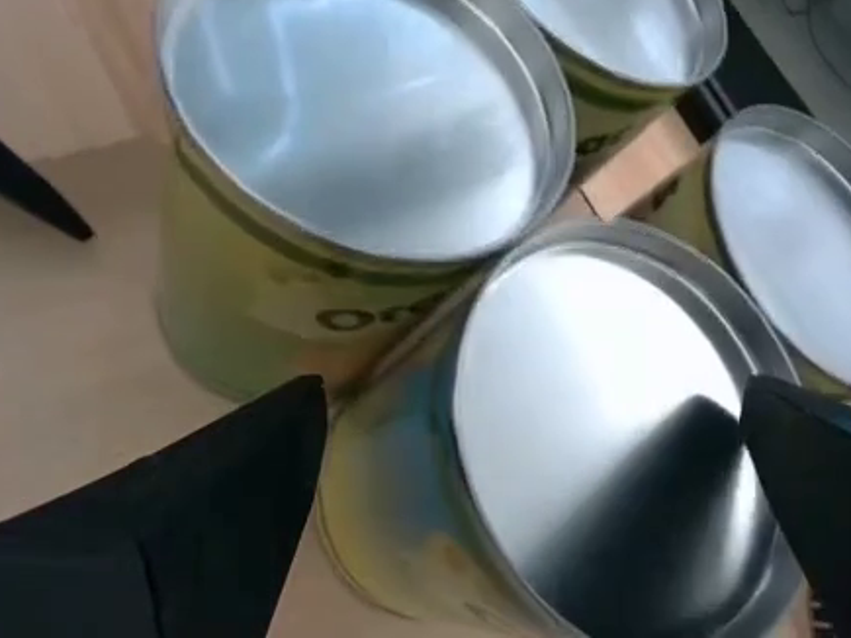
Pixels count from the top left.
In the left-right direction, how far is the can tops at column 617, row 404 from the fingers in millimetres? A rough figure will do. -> right 10 mm
